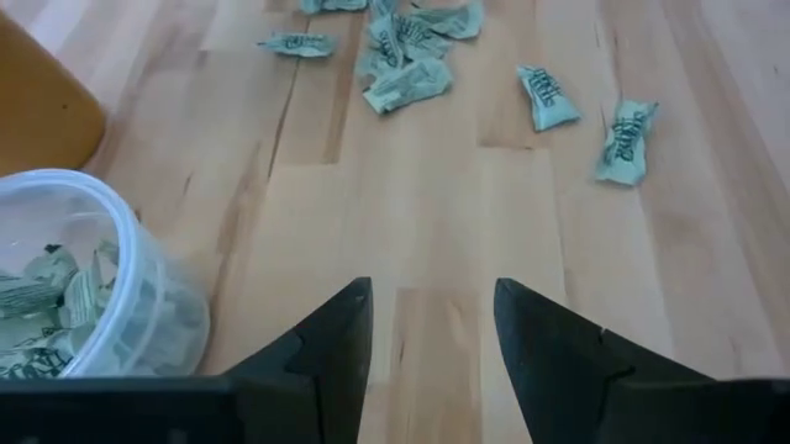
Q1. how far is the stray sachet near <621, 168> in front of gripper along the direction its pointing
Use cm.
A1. 12.9

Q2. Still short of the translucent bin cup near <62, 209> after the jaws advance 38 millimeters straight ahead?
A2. yep

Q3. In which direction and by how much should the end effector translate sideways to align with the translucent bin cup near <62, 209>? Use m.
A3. left: 0.162

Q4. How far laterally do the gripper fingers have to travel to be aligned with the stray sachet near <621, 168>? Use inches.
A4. right: 4.6

